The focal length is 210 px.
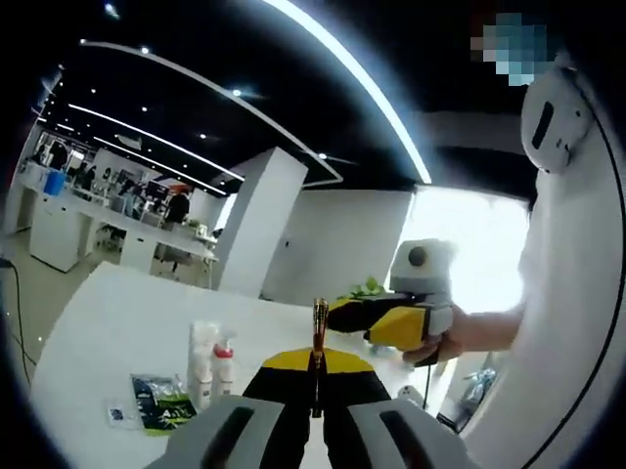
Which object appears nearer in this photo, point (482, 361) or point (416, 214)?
point (482, 361)

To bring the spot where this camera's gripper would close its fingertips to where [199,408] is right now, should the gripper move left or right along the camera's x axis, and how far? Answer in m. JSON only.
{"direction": "left", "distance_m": 0.243}

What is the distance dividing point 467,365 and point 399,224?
6.510 feet

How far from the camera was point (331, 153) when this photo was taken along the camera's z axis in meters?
2.880

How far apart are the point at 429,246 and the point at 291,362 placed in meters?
0.195

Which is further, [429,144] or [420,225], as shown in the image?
[420,225]

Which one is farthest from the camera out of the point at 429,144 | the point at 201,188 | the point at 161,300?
the point at 201,188

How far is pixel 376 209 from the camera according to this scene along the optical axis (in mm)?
2947

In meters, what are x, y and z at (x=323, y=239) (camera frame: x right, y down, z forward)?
(0.058, -0.236, 3.338)

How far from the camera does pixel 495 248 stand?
5.859 ft

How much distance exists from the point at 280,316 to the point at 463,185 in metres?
2.784

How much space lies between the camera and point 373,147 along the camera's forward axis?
2439mm

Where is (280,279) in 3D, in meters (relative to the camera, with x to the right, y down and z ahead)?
(-0.702, 0.453, 3.626)

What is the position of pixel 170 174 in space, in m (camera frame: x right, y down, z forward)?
(-4.604, -2.481, 4.816)

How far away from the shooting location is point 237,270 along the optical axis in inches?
107.97

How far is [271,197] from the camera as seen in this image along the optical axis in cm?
286.2

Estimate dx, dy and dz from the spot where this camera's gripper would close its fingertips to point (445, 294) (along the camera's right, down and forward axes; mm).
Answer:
(145, -5, 76)

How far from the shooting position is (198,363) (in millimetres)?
305

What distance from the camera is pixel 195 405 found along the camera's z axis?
27.9 centimetres

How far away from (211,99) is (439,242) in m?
3.442

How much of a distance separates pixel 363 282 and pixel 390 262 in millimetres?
459

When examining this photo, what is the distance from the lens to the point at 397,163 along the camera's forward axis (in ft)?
8.433

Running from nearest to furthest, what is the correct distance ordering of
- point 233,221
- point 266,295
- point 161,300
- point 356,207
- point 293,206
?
point 161,300
point 233,221
point 356,207
point 266,295
point 293,206

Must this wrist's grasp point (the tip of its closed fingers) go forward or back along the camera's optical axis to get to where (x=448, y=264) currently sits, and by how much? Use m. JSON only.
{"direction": "forward", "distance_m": 0.076}

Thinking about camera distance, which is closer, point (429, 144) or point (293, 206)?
point (429, 144)

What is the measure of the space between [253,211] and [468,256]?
2840 millimetres

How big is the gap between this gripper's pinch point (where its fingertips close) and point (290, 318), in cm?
111.1
